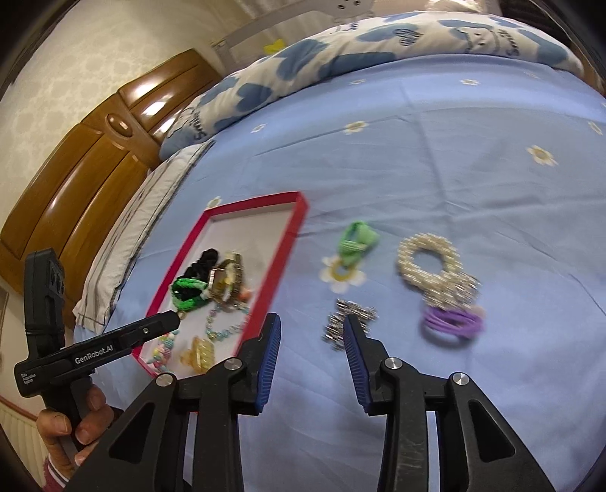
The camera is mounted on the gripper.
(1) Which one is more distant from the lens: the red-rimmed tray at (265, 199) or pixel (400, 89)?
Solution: My answer is pixel (400, 89).
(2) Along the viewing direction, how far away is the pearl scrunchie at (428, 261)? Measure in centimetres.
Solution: Around 19.2 centimetres.
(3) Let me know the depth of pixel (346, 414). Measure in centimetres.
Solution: The camera is 14.8 centimetres from pixel (346, 414).
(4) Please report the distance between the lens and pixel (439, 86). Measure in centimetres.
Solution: Roughly 35.2 centimetres.
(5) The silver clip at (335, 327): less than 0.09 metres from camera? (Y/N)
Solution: N
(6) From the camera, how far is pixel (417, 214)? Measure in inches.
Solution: That's 8.9 inches.
